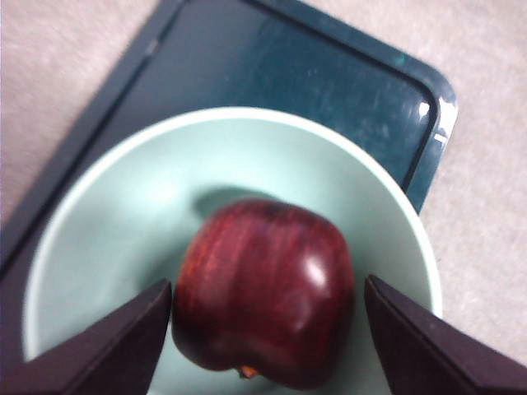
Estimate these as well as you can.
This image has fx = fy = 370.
How far to the side of the end effector does the plum @ (265, 292) lie? (Unit: centimetres) Answer in JSON. Positive means right.
Answer: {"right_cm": -0.2}
